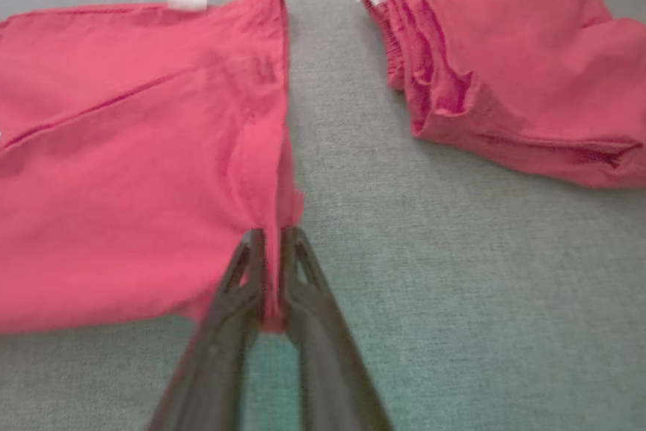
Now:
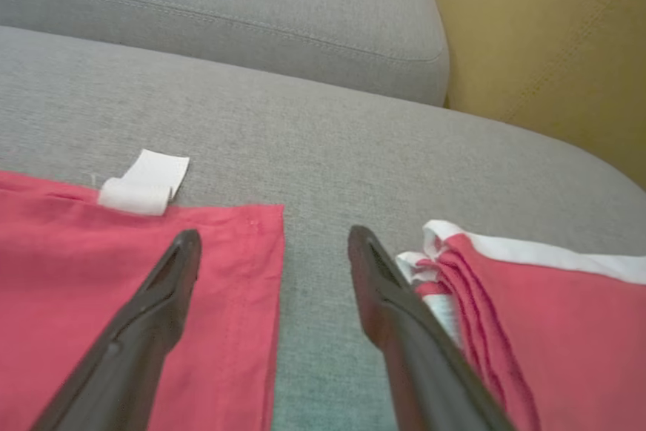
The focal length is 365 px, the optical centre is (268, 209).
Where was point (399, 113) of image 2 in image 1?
out of view
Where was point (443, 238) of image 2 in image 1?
out of view
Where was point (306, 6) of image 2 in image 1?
out of view
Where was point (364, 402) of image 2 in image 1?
[341, 69]
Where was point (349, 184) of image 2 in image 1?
out of view
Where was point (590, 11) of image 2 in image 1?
out of view
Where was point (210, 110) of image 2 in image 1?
out of view
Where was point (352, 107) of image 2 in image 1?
out of view
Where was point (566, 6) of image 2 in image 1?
out of view
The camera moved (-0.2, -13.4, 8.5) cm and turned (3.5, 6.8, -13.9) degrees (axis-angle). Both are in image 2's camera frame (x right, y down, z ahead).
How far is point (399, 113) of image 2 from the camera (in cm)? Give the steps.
Same point in image 1: out of view, so can't triangulate
Estimated depth ≈ 27.9 cm
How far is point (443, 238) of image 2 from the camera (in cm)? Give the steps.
Same point in image 1: out of view, so can't triangulate
Estimated depth ≈ 14.5 cm
